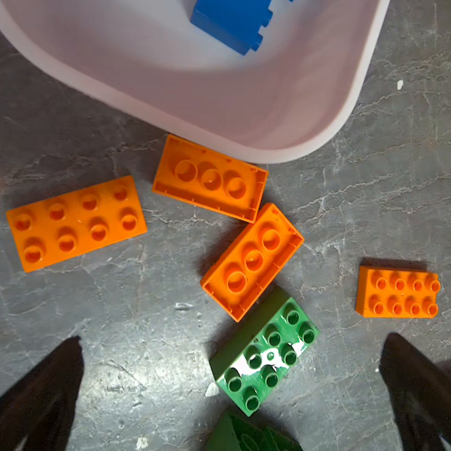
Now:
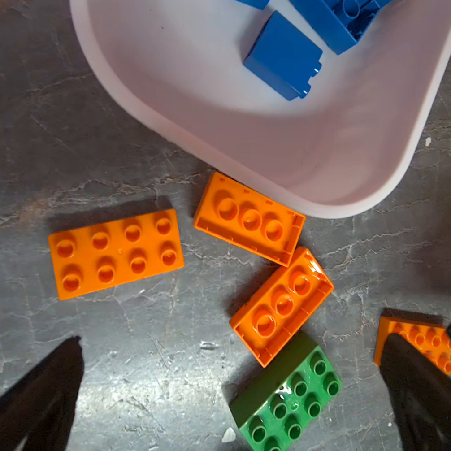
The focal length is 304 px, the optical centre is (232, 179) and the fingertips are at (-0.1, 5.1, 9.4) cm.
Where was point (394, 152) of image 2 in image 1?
[345, 85]
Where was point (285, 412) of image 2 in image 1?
[260, 363]
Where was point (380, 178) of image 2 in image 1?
[331, 114]
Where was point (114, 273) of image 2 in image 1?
[75, 243]
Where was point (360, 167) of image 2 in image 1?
[314, 110]
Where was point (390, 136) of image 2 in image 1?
[342, 72]
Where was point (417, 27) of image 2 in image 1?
out of view
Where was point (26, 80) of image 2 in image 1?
out of view
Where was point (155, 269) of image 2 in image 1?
[117, 235]
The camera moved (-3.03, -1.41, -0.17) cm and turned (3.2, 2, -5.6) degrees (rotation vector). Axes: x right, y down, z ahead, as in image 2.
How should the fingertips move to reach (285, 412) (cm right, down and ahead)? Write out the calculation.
Same point in image 1: (260, 363)
Lens distortion: small
Corrected for the turn = (260, 363) rotated by (-3.2, -2, 5.6) degrees = (231, 388)
Shift in x = 231 - 285 = -54 px
Pixels from centre = 231 - 232 = -1 px
Depth = (focal length * move right - pixels from centre * move ahead) / shift = (304 * (-3.03) - (-1) * (-0.17)) / (-54) = (-921.12 - 0.17) / (-54) = -921.29 / (-54) = 17.1 cm
Right of the camera: about 3.0 cm
Down from the camera: about 12.3 cm
From the fingertips = (right, down, depth) - fingertips = (3.0, 12.3, 17.1) - (-0.1, 5.1, 9.4) = (3.1, 7.2, 7.7) cm
Is that point where the fingertips would close? no
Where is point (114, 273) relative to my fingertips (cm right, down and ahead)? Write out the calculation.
Same point in image 1: (75, 243)
Lens distortion: small
Corrected for the turn = (75, 243) rotated by (-3.2, -2, 5.6) degrees = (53, 246)
Shift in x = 53 - 114 = -61 px
Pixels from centre = 53 - 232 = -179 px
Depth = (focal length * move right - pixels from centre * move ahead) / shift = (304 * (-3.03) - (-179) * (-0.17)) / (-61) = (-921.12 - 30.43) / (-61) = -951.55 / (-61) = 15.6 cm
Right of the camera: about -6.1 cm
Down from the camera: about 4.5 cm
From the fingertips = (right, down, depth) - fingertips = (-6.1, 4.5, 15.6) - (-0.1, 5.1, 9.4) = (-6.0, -0.6, 6.2) cm
Is that point where the fingertips would close? no
